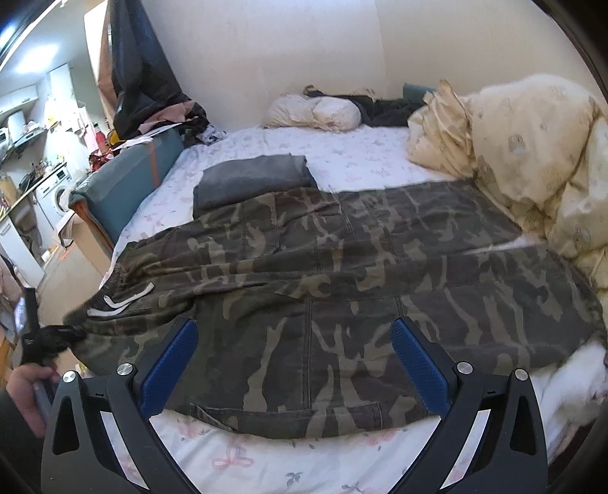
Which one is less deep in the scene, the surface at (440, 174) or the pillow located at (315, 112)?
surface at (440, 174)
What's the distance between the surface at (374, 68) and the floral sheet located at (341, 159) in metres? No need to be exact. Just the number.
1.19
